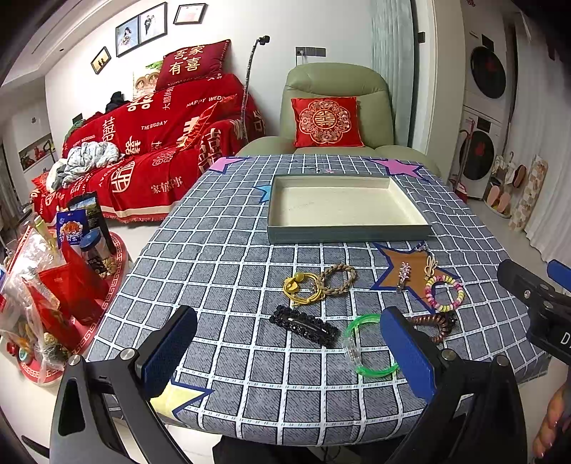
* **depth to the spot at pixel (134,123):** 142.0 cm
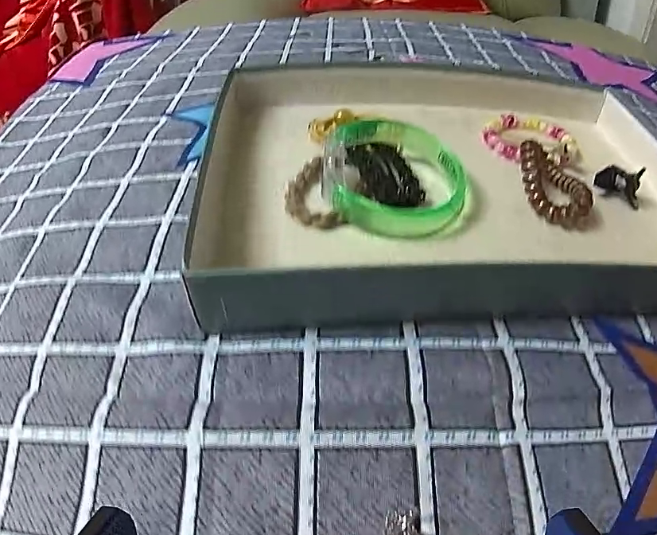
* **depth to the spot at pixel (14,384):** 17.7 cm
